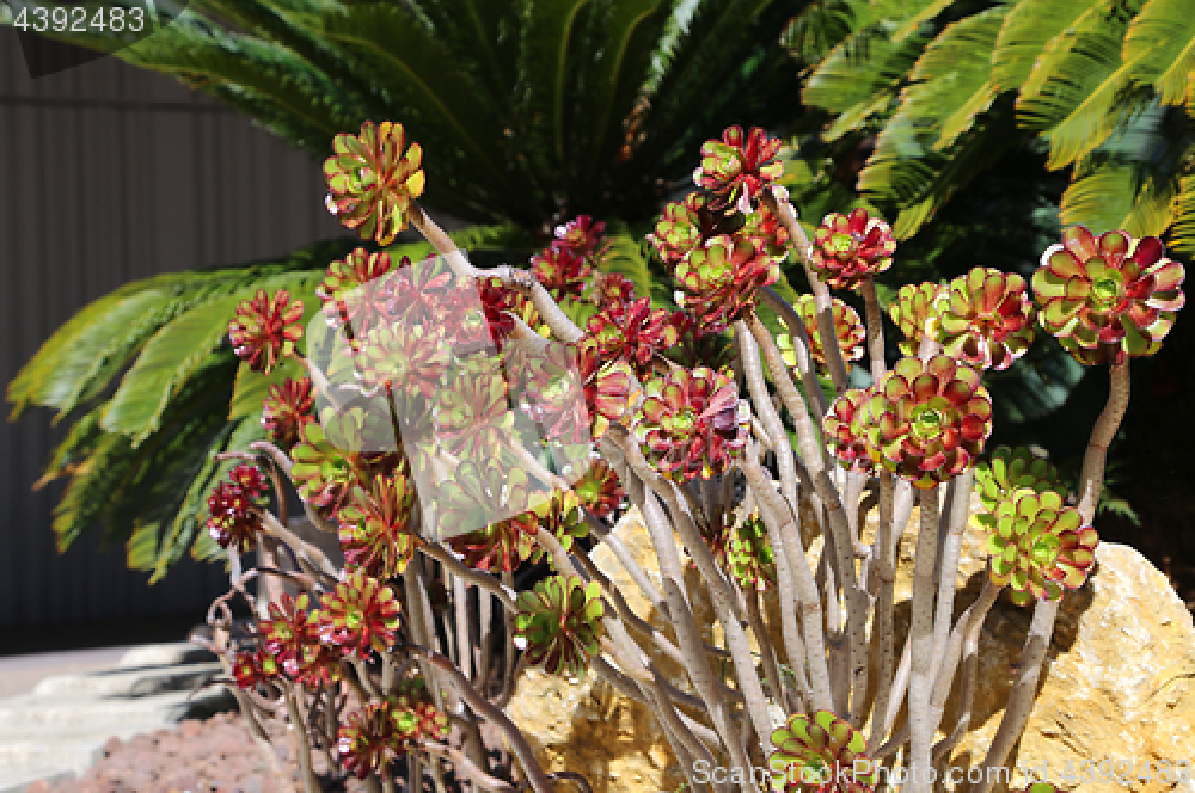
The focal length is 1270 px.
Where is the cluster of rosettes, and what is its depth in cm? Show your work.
Position in the image: (914, 421)
Opposite edges: (828, 438), (990, 407)
Apparent size = √((990 − 828)² + (438 − 407)²) = 165 px
True size ≈ 16.2 cm
Distance from the camera = focal length × true size / apparent size = 1270 × 16.2 / 165 = 124.7 cm
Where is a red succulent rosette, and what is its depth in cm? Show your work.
Position in the image: (1107, 294)
Opposite edges: (1033, 285), (1181, 304)
Apparent size = √((1181 − 1033)² + (304 − 285)²) = 149 px
True size ≈ 15.2 cm
Distance from the camera = focal length × true size / apparent size = 1270 × 15.2 / 149 = 129.6 cm
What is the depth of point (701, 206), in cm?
156.4
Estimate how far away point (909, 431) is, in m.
1.242
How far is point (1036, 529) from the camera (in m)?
1.412
